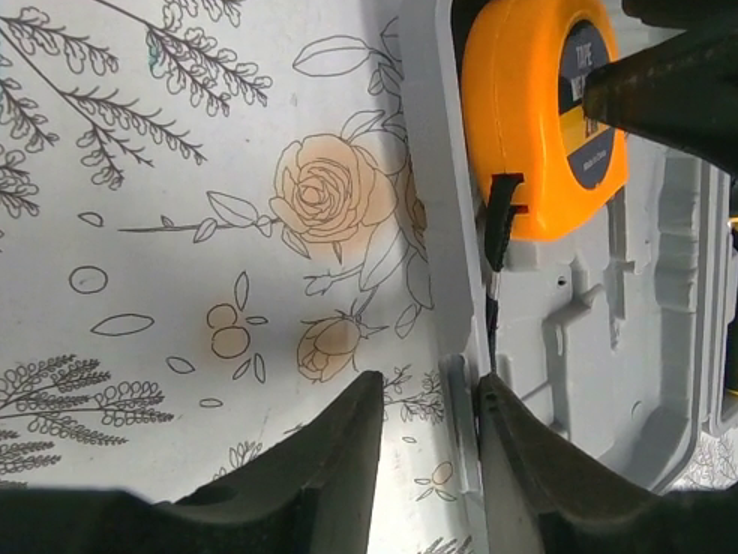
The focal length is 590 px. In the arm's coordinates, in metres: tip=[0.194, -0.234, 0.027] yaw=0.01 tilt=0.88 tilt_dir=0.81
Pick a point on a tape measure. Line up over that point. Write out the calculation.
Tape measure: at (536, 42)
Spot straight below the gripper: (383, 363)
Error right in the picture ≈ 0.017 m
Error up in the picture ≈ 0.080 m
Picture right, in the arm's axes = (cos(yaw), sin(yaw)) = (cos(0.01), sin(0.01)) = (1.000, 0.010)
Picture up, in the arm's axes = (-sin(yaw), cos(yaw)) = (-0.010, 1.000)
Move = error right × picture right + error up × picture up = 0.017 × (1.000, 0.010) + 0.080 × (-0.010, 1.000) = (0.016, 0.080) m
New position = tip + move = (0.194, -0.234) + (0.016, 0.080) = (0.210, -0.154) m
Distance to move = √(0.016² + 0.080²) = 0.082 m
Lined up before the move (within 0.02 m)? 0.082 ≥ 0.02, so no
